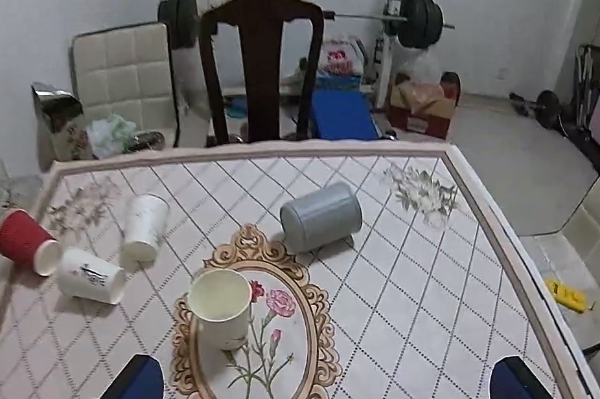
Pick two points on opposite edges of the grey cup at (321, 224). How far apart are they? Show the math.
Actual size ≈ 8.3 cm
Edges: (310, 193), (329, 245)
Size in pixels = √((329 − 310)² + (245 − 193)²) = 55 px
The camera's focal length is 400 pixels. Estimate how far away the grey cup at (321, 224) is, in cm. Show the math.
Distance = focal length × actual size / size in pixels = 400 × 8.3 / 55 = 60.4 cm
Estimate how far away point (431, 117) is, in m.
2.266
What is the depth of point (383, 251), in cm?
63.3
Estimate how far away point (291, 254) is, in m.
0.615
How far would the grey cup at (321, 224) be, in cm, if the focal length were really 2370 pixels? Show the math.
Distance = focal length × actual size / size in pixels = 2370 × 8.3 / 55 = 357.7 cm
